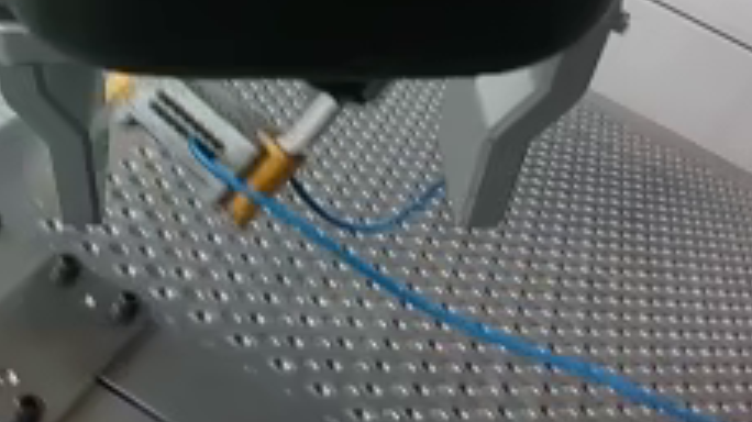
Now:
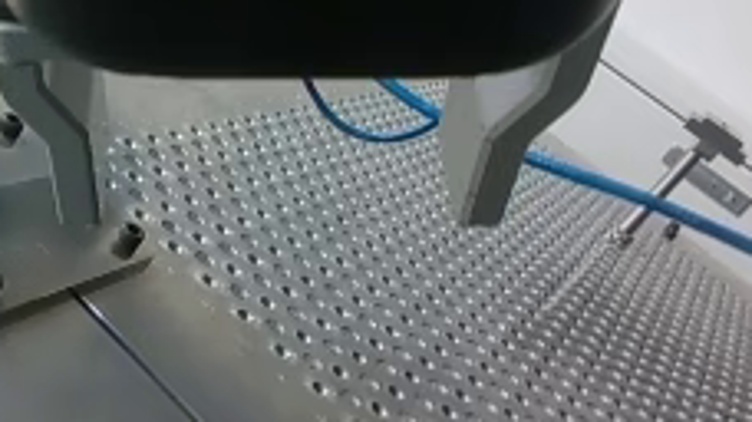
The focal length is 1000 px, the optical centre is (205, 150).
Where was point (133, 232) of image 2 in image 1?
[130, 299]
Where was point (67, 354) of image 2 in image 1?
out of view
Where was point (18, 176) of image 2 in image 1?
[17, 274]
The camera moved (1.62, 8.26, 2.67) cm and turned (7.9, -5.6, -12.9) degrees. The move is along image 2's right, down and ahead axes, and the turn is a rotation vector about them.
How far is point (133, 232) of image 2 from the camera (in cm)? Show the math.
Match in image 1: (130, 299)
Lens distortion: small
Corrected for the turn = (130, 299) rotated by (-7.9, 5.6, 12.9) degrees = (179, 432)
Parallax in y = 432 − 232 = 200 px
Pixels from centre = 432 − 150 = 282 px
Depth = (focal length × move down − pixels from centre × move ahead) ÷ parallax = (1000 × 8.26 − 282 × 2.67) ÷ 200 = (8260 − 752.94) ÷ 200 = 7507.06 ÷ 200 = 37.5 cm
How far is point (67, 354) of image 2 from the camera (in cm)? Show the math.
Match in image 1: out of view, so can't triangulate
Depth by eye ≈ 31.5 cm
